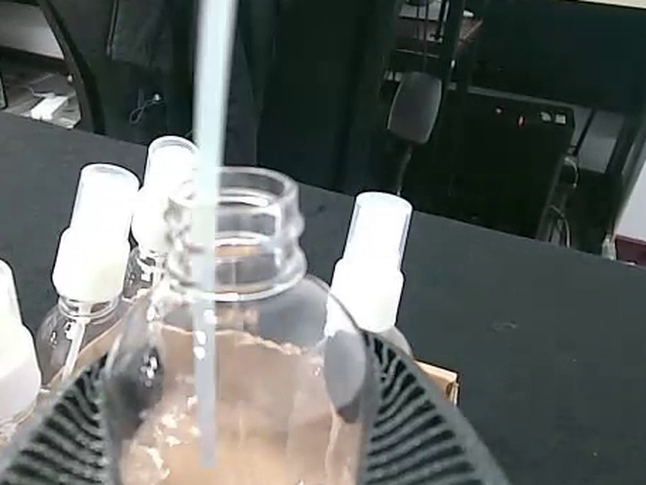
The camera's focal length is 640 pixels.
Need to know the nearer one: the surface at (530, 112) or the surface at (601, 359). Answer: surface at (601, 359)
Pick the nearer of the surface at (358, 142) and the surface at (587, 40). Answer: surface at (358, 142)
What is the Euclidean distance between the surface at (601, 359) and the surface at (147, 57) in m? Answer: 0.50
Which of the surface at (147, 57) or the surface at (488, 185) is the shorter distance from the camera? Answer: surface at (147, 57)
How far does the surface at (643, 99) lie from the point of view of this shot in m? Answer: 1.71
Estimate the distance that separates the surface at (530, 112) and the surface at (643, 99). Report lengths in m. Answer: 0.30
